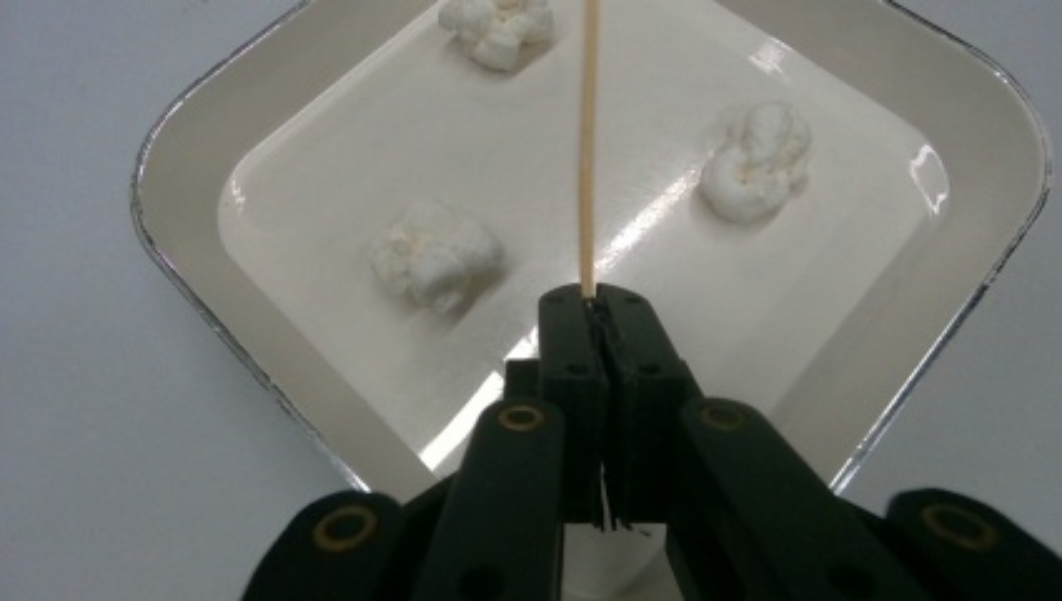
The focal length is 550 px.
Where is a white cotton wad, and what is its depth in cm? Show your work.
Pixel: (755, 176)
Edge pixels: (709, 204), (806, 121)
Size in pixels = √((806 - 709)² + (204 - 121)²) = 128 px
Real size ≈ 2.8 cm
Distance from the camera = focal length · real size / size in pixels = 550 · 2.8 / 128 = 12.0 cm
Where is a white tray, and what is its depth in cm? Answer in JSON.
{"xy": [349, 121], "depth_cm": 13.6}
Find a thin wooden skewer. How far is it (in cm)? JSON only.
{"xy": [587, 133], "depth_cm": 13.3}
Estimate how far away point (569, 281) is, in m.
0.120
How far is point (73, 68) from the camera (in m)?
0.148
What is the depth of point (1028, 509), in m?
0.104
